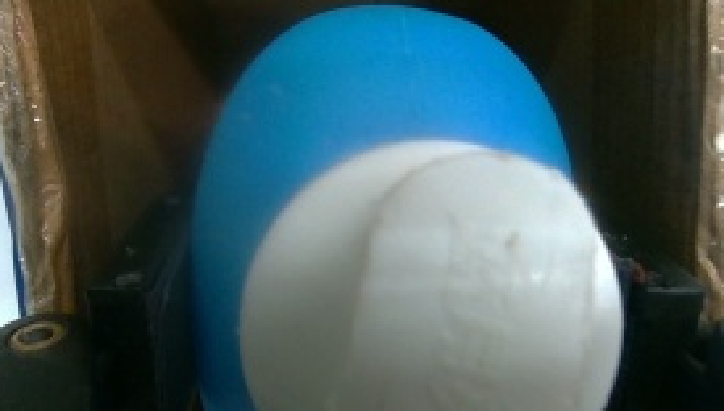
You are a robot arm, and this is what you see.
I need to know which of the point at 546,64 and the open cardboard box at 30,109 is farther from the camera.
point at 546,64
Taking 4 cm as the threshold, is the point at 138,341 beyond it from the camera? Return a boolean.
True
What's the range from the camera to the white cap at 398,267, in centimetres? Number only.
6.1
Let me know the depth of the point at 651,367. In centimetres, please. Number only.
7.4
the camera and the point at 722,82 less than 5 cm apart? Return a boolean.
False
